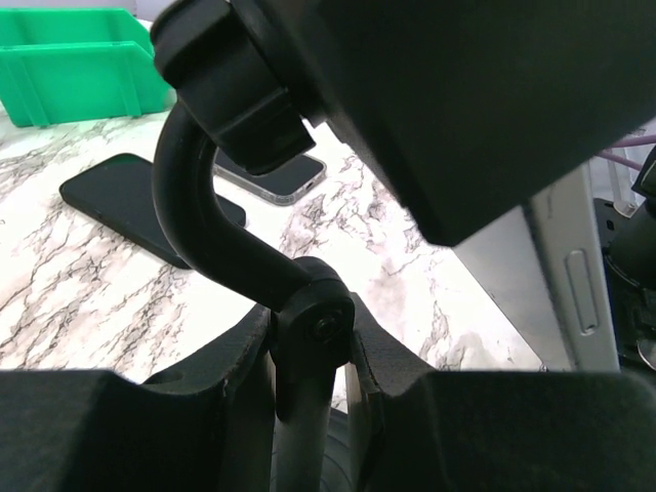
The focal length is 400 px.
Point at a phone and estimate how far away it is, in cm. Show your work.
Pixel: (288, 183)
Opposite edges: (220, 176), (319, 181)
Size in pixels = √((319 - 220)² + (181 - 176)²) = 99 px
Physical size ≈ 9.3 cm
Depth = focal length · physical size / size in pixels = 400 · 9.3 / 99 = 37.6 cm
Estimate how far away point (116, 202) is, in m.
0.326
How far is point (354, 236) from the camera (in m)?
0.342
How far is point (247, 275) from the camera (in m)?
0.092
